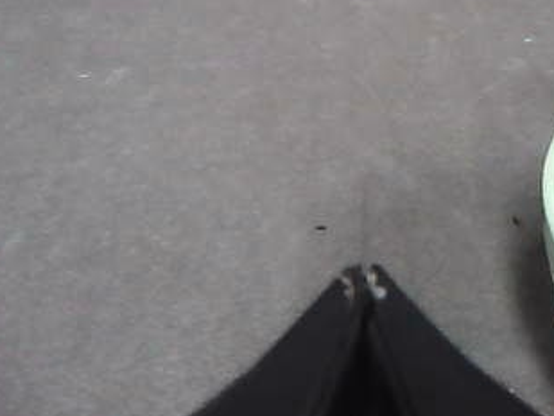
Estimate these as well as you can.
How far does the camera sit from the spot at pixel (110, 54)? roughly 16.4 in
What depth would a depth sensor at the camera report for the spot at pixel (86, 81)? roughly 15.7 in
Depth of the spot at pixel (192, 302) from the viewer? roughly 11.2 in
